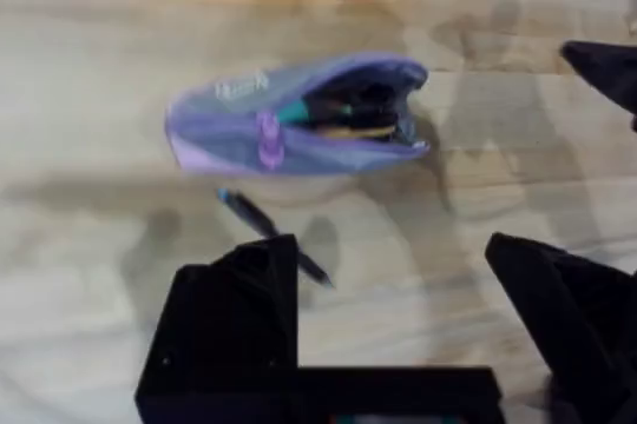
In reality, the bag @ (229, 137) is 8.8 cm wide.
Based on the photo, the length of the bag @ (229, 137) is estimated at 22.0 cm.
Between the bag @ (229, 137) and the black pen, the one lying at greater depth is the black pen.
